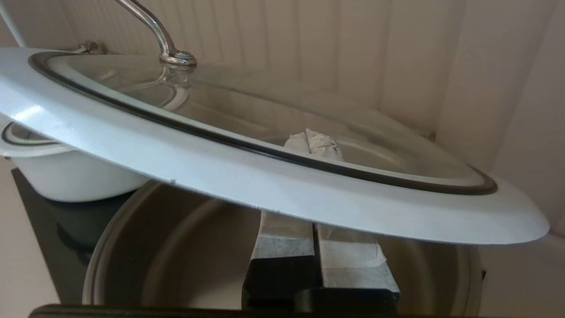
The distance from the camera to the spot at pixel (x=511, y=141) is 299 millimeters.
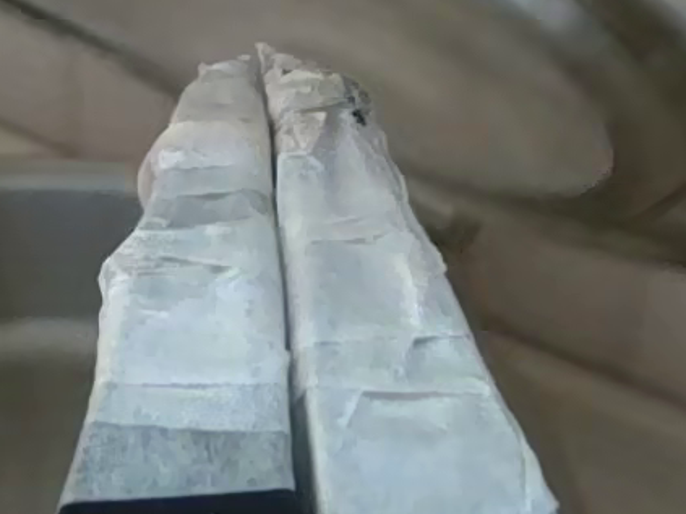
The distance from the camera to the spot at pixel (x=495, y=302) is 440 millimeters.
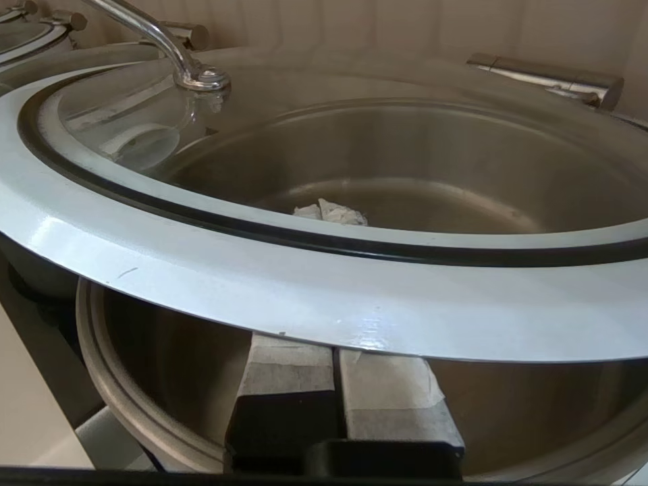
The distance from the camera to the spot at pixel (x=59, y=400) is 296 millimeters.
